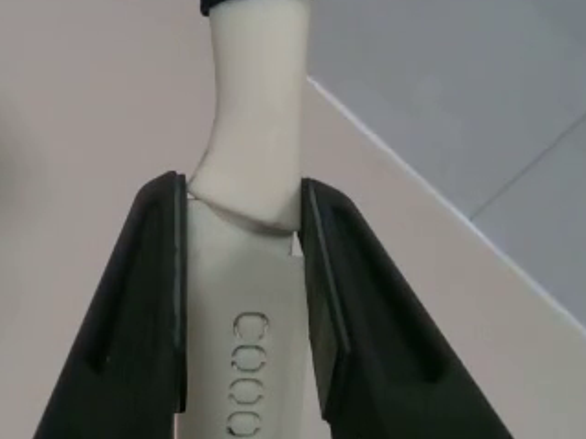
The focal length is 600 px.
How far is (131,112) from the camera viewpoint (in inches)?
20.25

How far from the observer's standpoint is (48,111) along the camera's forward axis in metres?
0.488

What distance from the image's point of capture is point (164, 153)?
500 millimetres

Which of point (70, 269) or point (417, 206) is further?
point (417, 206)

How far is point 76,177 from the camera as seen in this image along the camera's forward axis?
461 millimetres

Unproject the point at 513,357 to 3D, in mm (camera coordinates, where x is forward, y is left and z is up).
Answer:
(514, -173, -110)

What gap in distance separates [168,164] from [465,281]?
10.83 inches

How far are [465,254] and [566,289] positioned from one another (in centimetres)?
8.2

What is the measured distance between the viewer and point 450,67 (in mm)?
526

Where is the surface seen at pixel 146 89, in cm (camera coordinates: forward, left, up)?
(53.5, 13.5, 12.0)

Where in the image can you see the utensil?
[256,68]

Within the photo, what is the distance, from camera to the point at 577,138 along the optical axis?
494 millimetres

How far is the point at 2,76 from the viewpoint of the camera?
48.9cm

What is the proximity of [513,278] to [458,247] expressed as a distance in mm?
52

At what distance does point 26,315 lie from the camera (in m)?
0.375

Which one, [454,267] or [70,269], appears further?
[454,267]

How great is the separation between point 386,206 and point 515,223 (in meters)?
0.106
